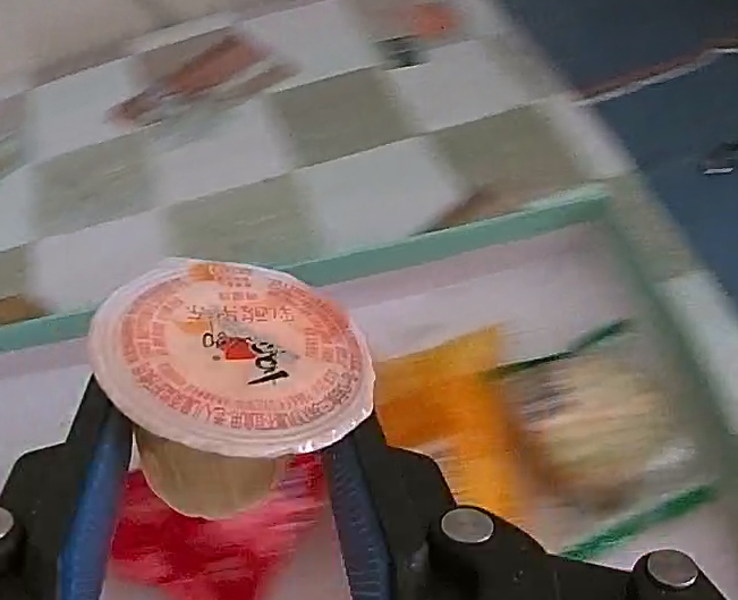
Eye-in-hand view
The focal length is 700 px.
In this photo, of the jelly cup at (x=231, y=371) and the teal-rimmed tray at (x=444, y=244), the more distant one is the teal-rimmed tray.
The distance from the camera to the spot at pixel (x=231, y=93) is 36.6 centimeters.
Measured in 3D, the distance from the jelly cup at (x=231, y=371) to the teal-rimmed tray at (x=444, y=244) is 17.2 centimeters.
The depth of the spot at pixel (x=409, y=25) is 38.9 centimeters.
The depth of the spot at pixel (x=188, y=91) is 36.8 centimeters.
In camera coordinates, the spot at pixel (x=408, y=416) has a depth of 21.2 centimeters.
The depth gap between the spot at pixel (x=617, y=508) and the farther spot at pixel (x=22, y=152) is 12.9 centimeters.
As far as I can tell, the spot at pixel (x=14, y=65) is 38.8 centimeters from the camera.
